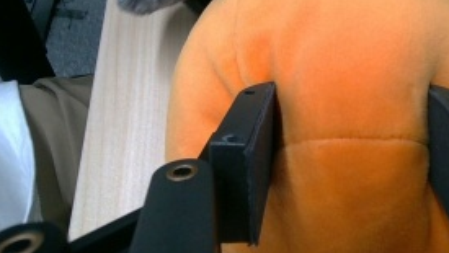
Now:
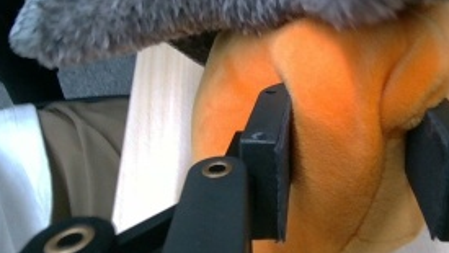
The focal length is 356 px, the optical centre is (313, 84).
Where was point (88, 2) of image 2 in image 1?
moved
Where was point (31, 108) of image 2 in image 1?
[13, 83]
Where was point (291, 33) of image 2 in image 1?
moved
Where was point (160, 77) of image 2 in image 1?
[128, 36]
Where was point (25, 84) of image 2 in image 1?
[15, 66]
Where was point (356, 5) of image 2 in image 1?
moved
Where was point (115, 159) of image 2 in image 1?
hidden
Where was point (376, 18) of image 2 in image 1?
moved
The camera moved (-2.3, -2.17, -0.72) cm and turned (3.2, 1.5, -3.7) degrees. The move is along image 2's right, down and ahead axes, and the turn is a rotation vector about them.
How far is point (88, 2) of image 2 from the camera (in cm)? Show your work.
Match in image 1: it moved, so can't triangulate
Estimated depth ~ 10.1 cm
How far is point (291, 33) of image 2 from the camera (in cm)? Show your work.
Match in image 1: it moved, so can't triangulate
Estimated depth ~ 9.8 cm
